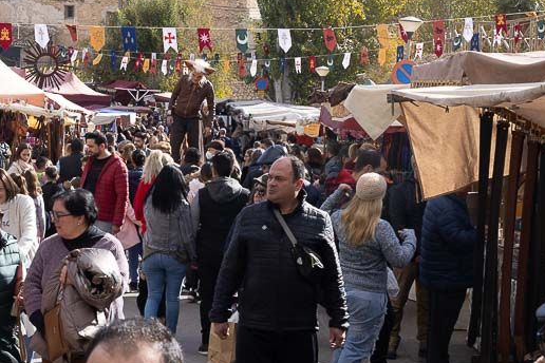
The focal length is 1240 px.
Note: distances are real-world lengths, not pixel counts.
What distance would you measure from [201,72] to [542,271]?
13362 mm

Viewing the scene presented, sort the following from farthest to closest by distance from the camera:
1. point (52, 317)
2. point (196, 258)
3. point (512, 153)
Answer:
point (196, 258), point (512, 153), point (52, 317)

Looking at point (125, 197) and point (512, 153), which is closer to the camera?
point (512, 153)

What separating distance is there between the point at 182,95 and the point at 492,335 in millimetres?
13549

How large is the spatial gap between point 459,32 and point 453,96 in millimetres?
30139

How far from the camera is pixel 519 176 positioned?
345 inches

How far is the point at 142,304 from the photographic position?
12166 mm

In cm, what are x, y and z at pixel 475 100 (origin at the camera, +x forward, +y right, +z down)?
(701, 113, -45)

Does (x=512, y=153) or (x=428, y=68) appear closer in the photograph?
(x=512, y=153)

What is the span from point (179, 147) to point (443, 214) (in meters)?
12.4

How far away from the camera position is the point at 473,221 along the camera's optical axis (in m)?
11.3

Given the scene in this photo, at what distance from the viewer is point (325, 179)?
15.3m

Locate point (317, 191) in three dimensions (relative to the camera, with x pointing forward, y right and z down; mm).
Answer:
(14109, 505, 113)

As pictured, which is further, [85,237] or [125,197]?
[125,197]

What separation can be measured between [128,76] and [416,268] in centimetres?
4801

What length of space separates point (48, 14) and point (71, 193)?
6831 centimetres

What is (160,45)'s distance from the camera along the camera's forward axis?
5784cm

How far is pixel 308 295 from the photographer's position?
708 cm

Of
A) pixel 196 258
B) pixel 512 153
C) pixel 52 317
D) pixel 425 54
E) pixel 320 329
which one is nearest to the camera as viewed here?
pixel 52 317

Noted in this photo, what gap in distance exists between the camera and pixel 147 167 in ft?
37.6

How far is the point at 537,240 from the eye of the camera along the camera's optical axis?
27.7 ft

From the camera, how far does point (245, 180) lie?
1591 cm

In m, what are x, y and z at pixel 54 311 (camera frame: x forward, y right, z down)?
(6.48, -1.15, 0.69)
